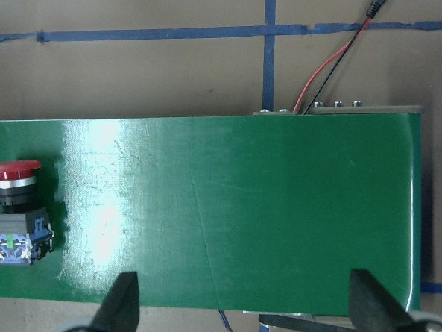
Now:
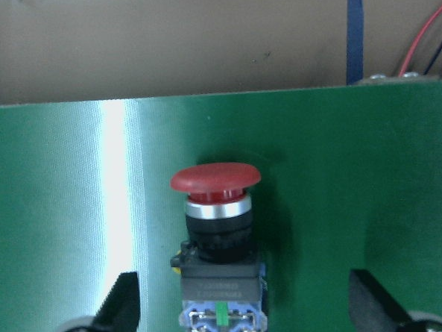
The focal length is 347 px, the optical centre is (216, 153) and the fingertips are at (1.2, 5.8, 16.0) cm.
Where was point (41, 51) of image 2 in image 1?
[54, 81]
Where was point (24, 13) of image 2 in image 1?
[44, 54]
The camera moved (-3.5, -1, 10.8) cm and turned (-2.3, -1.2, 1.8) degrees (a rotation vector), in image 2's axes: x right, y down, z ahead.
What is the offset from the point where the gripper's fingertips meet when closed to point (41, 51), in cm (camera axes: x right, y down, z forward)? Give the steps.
In image 1: (54, 81)
Lens distortion: small
With the camera's turn undone = (54, 81) rotated by (2.3, 1.2, -1.8) degrees = (59, 72)
Disparity in y = 72 - 51 = 21 px
Pixels from centre = 72 - 153 = -81 px
Depth = (focal length * move down - pixels from centre * move ahead) / disparity = (347 * (-1) - (-81) * 10.8) / 21 = (-347 - (-874.8)) / 21 = 527.8 / 21 = 25.1 cm
Right of the camera = (x - centre x) * depth / focal length = (41 - 216) * 25.1 / 347 = -12.7 cm
Down from the camera = (y - centre y) * depth / focal length = (51 - 153) * 25.1 / 347 = -7.4 cm
From the fingertips = (right, down, depth) - fingertips = (-12.7, -7.4, 25.1) - (1.2, 5.8, 16.0) = (-13.9, -13.2, 9.1) cm
Between the fingers? no
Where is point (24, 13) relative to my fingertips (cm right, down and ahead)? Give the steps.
In image 1: (44, 54)
Lens distortion: small
With the camera's turn undone = (44, 54) rotated by (2.3, 1.2, -1.8) degrees = (48, 45)
Disparity in y = 45 - 13 = 32 px
Pixels from centre = 45 - 153 = -108 px
Depth = (focal length * move down - pixels from centre * move ahead) / disparity = (347 * (-1) - (-108) * 10.8) / 32 = (-347 - (-1166.4)) / 32 = 819.4 / 32 = 25.6 cm
Right of the camera: about -14.2 cm
Down from the camera: about -10.5 cm
From the fingertips = (right, down, depth) - fingertips = (-14.2, -10.5, 25.6) - (1.2, 5.8, 16.0) = (-15.4, -16.3, 9.6) cm
Between the fingers? no
